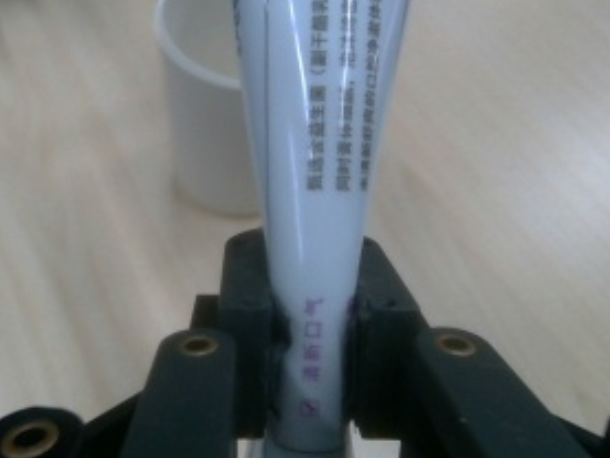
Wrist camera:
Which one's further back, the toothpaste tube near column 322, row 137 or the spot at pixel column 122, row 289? The spot at pixel column 122, row 289.
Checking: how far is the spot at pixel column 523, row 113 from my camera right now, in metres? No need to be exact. Around 0.34 m.
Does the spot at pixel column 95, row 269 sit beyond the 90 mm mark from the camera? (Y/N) Y.
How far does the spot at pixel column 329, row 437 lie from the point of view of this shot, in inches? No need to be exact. Around 3 in.
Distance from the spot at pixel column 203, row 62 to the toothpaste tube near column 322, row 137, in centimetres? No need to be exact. Around 17 cm.
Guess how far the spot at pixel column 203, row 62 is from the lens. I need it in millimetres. Around 219 mm.
